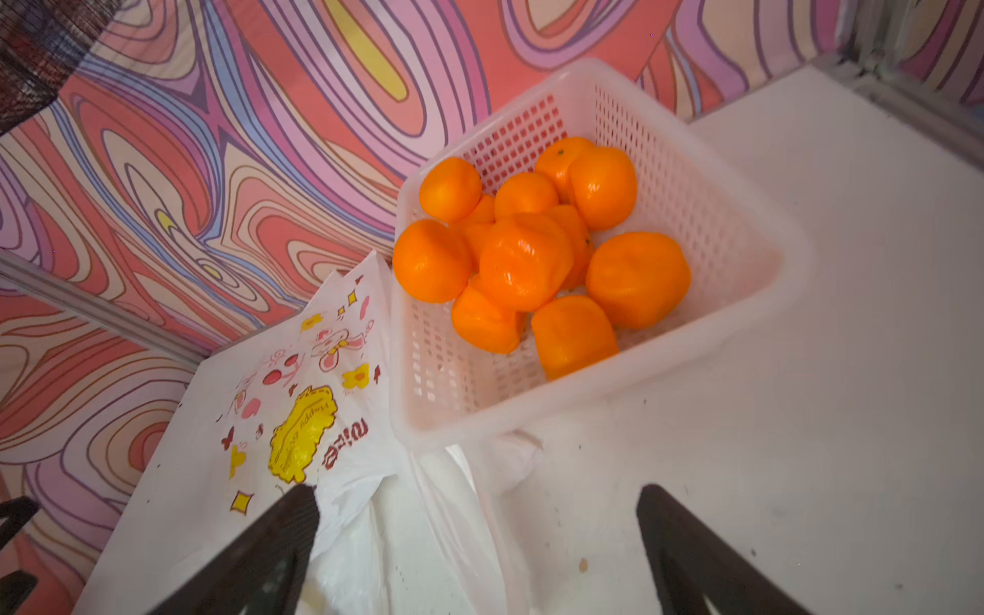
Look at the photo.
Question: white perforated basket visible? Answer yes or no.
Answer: Yes

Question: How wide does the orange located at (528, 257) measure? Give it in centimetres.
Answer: 7.2

